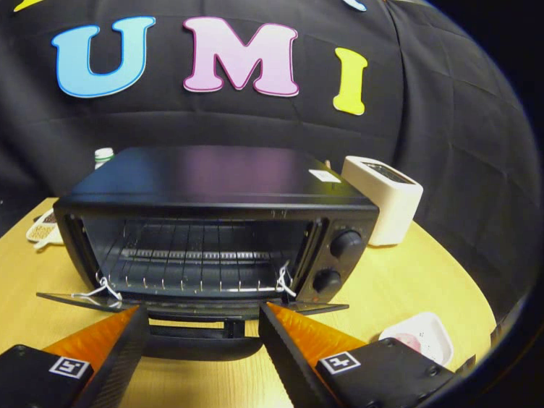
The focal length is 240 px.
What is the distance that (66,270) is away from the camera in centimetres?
26.0

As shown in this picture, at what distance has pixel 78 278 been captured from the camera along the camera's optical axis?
0.257m

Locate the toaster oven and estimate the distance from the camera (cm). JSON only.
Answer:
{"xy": [213, 181], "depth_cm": 23.8}

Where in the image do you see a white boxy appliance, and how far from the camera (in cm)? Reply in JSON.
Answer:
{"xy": [387, 199], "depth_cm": 46.4}

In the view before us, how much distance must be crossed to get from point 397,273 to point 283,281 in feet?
0.891

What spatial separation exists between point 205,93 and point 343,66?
54.5 centimetres

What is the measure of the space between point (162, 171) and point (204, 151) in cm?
11.3

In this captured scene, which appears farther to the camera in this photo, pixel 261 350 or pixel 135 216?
pixel 261 350

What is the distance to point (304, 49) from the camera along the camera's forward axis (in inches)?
25.71

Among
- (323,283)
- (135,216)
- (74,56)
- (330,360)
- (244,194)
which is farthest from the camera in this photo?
(74,56)

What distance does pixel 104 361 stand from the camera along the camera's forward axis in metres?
0.057

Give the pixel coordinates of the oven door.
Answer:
(192, 304)

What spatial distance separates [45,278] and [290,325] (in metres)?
0.383

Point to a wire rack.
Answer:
(199, 260)

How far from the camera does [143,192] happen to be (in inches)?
7.58

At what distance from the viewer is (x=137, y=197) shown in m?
0.183

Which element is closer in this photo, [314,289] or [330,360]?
[330,360]

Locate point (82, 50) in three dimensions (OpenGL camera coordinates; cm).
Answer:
(-50.0, 55.3, -38.0)

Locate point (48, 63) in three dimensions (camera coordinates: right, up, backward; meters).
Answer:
(-0.615, 0.529, -0.340)

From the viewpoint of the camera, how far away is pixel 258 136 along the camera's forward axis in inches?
29.31

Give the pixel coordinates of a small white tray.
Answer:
(419, 337)

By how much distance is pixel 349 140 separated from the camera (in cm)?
88.5
